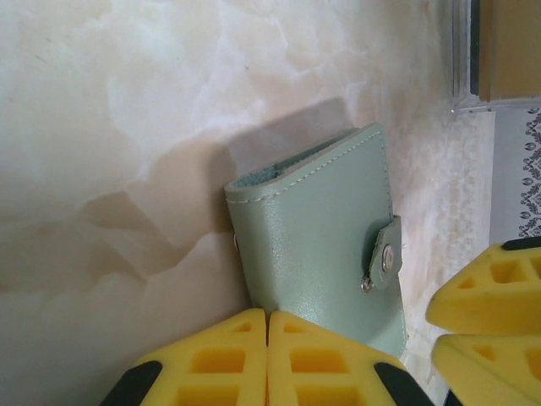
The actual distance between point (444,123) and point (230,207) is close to 9.7 inches.
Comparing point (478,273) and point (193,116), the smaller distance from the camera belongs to point (193,116).
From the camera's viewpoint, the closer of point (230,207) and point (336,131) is point (230,207).
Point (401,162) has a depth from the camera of 7.6 inches.
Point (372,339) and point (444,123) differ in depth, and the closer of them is point (372,339).
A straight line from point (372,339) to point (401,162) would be 4.3 inches long.
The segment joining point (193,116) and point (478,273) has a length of 4.6 inches.
